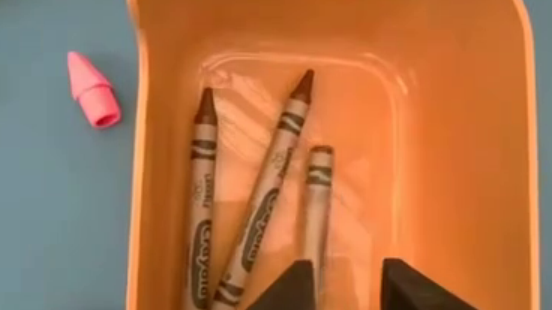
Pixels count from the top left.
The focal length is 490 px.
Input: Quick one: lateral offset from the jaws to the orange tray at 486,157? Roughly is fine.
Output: 4cm right
